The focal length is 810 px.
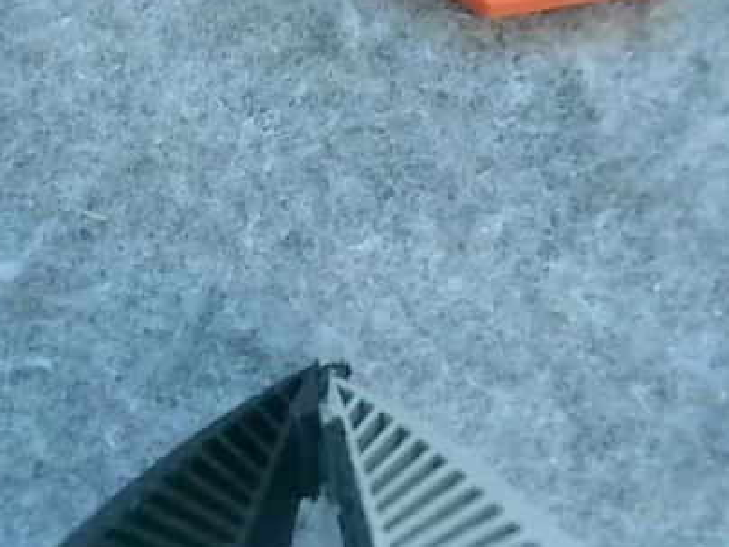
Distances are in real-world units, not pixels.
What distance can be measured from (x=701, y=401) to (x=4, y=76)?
132 mm

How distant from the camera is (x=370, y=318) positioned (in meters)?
0.138

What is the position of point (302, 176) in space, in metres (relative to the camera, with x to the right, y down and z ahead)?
(-0.011, -0.017, 0.141)

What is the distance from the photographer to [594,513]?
0.132m

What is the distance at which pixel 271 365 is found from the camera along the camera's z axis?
0.139 metres

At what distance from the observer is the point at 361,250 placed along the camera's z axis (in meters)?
0.139

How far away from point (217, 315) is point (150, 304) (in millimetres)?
12

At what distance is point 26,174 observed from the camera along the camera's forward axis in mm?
145

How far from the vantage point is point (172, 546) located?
9.1cm

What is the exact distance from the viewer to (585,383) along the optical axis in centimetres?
13.4

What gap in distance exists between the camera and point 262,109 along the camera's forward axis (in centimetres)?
14.2

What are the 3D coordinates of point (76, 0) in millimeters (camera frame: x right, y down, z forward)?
(-52, -49, 147)

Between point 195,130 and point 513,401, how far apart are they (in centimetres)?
7.2

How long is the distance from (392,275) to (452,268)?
1.0 cm

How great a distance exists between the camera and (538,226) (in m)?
0.137

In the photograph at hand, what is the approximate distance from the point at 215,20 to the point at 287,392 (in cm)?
6.8

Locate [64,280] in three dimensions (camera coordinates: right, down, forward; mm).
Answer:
(-53, 1, 143)

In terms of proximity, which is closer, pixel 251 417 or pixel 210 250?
pixel 251 417

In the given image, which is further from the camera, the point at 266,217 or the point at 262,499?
the point at 266,217
